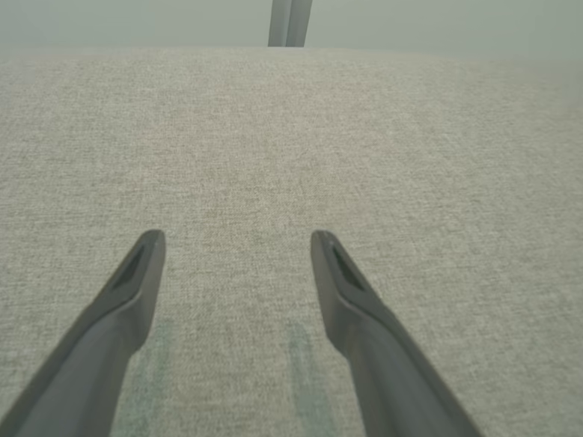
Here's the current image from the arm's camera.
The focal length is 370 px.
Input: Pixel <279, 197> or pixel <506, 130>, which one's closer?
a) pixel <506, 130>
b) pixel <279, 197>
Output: b
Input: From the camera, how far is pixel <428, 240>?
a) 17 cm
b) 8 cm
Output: a
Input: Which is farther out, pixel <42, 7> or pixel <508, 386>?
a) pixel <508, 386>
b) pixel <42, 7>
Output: b
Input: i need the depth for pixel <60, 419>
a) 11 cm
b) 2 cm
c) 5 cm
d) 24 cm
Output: c
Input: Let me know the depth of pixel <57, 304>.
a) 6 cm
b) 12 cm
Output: b
